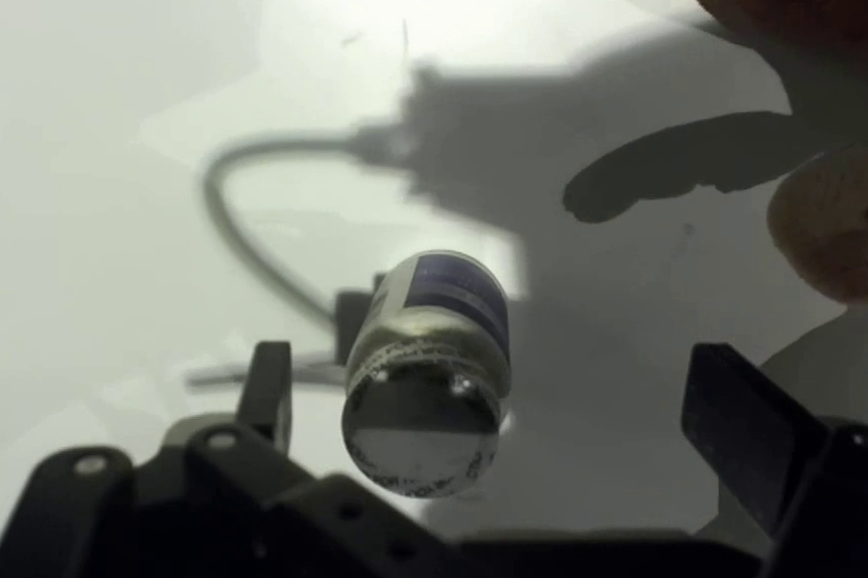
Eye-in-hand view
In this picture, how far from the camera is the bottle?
Approximately 199 mm.
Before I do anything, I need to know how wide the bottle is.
Approximately 45 mm.
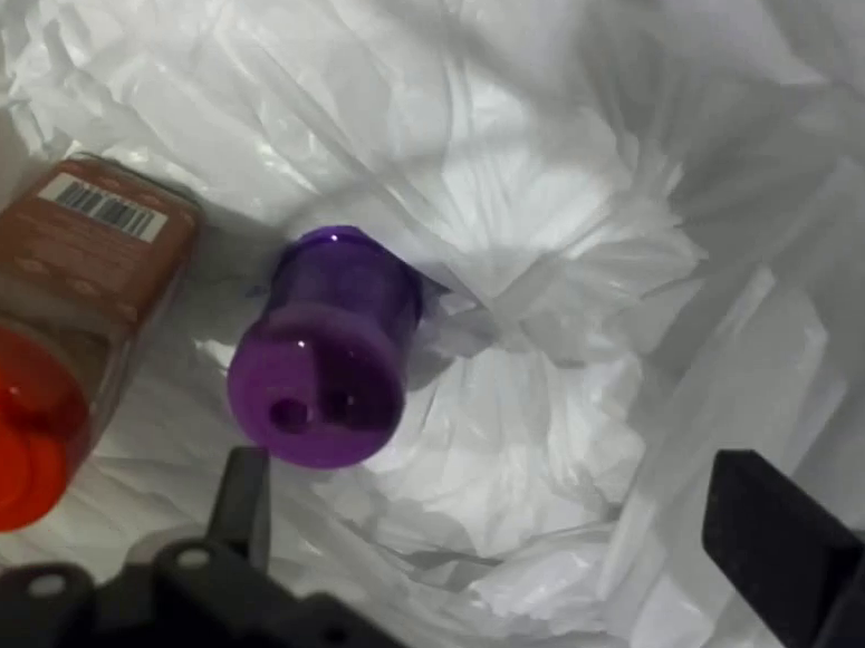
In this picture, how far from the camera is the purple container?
Approximately 192 mm.
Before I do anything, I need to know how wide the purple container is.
Approximately 39 mm.
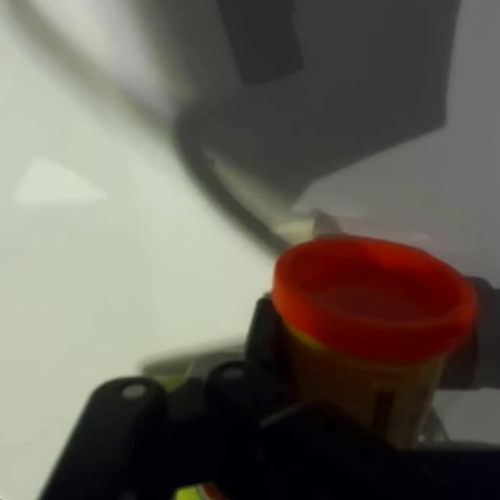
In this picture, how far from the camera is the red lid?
Approximately 149 mm.
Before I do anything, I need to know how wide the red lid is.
Approximately 50 mm.
